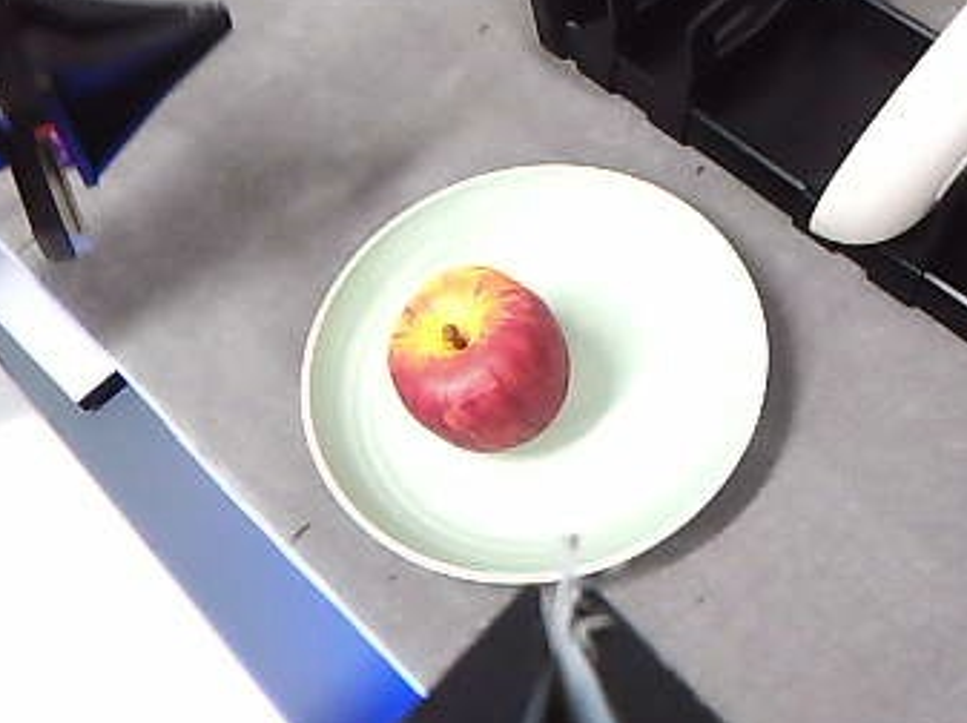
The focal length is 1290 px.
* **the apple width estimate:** 3 inches.
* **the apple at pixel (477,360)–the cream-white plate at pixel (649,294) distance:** 4 inches.
